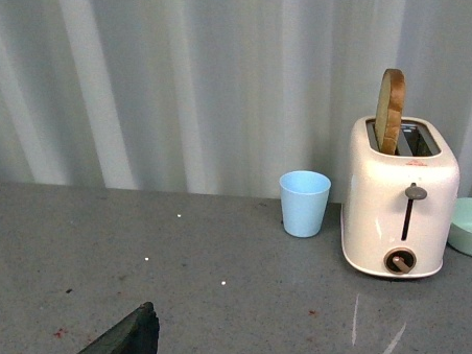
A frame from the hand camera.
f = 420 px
(1) If I flick the toaster sideways toward whichever left-or-right border of the image is farthest, does it go right or left?
Solution: Left
(2) Measuring sideways from the toaster, which edge of the frame, right or left, could a ruler reach in the shortest distance?
Solution: Right
